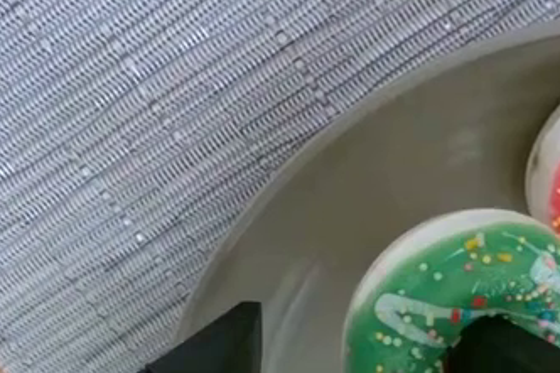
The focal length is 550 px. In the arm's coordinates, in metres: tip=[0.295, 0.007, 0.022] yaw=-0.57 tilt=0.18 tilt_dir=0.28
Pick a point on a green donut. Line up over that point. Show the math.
Green donut: pixel (415, 340)
Going straight down, the gripper lands at: (360, 328)
Offset right in the image ≈ 0.008 m
Offset up in the image ≈ 0.002 m
Image right, in the arm's axes = (cos(yaw), sin(yaw)) = (cos(-0.57), sin(-0.57)) = (0.842, -0.540)
Image up, in the arm's axes = (-sin(yaw), cos(yaw)) = (0.540, 0.842)
Move = offset right * image right + offset up * image up = 0.008 * (0.842, -0.540) + 0.002 * (0.540, 0.842) = (0.008, -0.003) m
New position = tip + move = (0.295, 0.007) + (0.008, -0.003) = (0.303, 0.004) m
Length of the move = sqrt(0.008^2 + (-0.003)^2) = 0.009 m
Lined up before moving (within 0.02 m)? 0.009 < 0.02, so yes
